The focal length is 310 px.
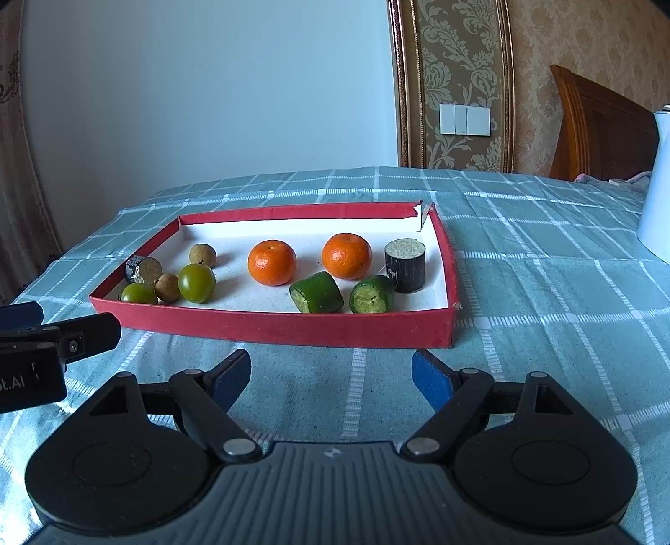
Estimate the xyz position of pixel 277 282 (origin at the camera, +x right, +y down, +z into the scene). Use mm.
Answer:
(-48, 3, 273)

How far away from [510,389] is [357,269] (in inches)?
7.49

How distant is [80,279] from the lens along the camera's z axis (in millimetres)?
337

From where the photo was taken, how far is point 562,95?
726mm

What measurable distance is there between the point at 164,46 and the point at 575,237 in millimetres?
1070

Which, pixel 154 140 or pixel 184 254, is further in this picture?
pixel 154 140

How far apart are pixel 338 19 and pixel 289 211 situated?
0.705 meters

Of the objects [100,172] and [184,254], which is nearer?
[184,254]

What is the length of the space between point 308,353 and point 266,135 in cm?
78.3

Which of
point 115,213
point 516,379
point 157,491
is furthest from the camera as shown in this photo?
point 115,213

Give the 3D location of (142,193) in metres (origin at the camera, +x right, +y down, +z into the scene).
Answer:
(-0.610, -0.274, 0.848)

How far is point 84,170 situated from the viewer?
2.492ft

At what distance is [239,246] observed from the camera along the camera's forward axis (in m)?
0.354

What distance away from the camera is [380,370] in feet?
0.633

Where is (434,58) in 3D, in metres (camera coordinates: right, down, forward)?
(0.281, -0.605, 0.672)

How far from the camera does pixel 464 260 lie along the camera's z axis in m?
0.296

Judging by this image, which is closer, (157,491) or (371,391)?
(157,491)

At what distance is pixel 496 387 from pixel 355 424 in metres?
0.098

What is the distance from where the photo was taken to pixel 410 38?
63.2cm

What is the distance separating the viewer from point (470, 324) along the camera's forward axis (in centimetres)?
21.8

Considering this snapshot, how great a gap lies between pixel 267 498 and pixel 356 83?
934 mm

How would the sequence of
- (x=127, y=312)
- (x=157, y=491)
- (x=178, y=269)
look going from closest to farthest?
(x=157, y=491) → (x=127, y=312) → (x=178, y=269)

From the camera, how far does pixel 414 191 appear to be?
488 millimetres
